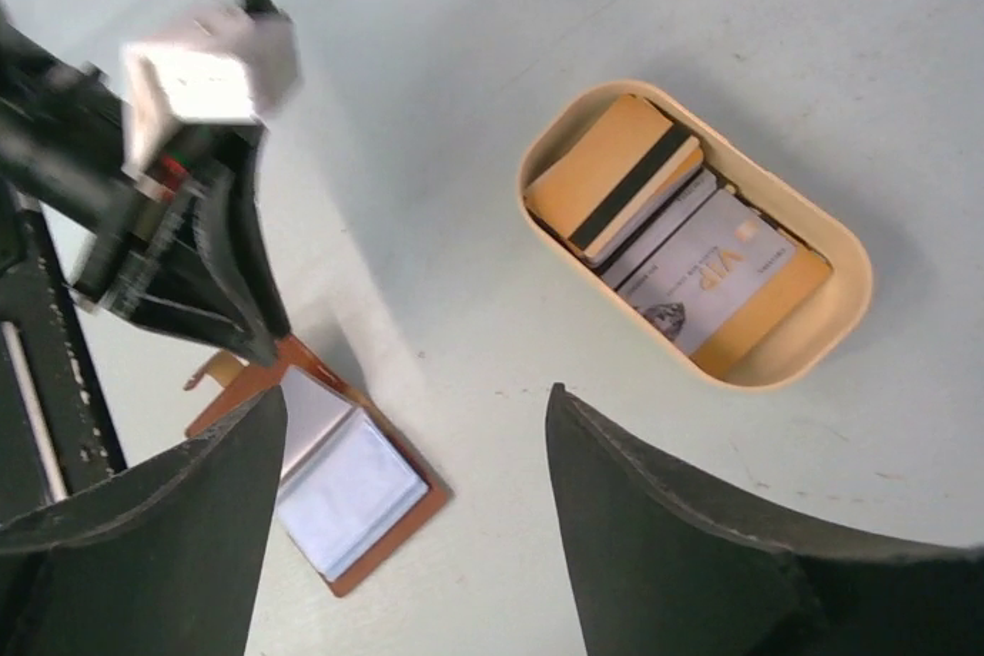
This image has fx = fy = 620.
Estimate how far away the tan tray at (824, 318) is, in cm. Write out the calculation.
Real span ≈ 19.1 cm
Opposite edges: (543, 132), (832, 347)
Span in the image = sqrt((832 - 543)^2 + (347 - 132)^2) = 360 px
Depth = focal length * real span / span in the image = 620 * 19.1 / 360 = 32.9 cm
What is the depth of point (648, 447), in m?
0.106
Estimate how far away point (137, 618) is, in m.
0.071
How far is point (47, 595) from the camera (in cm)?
5.4
